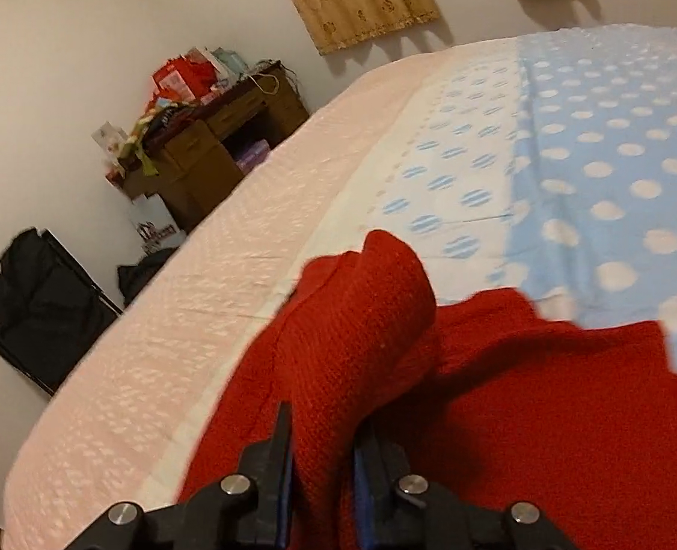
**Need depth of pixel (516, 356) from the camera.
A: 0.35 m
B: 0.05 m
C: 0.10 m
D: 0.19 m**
D

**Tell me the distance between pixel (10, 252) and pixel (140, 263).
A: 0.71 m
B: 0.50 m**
A

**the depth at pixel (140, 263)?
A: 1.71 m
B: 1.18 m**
A

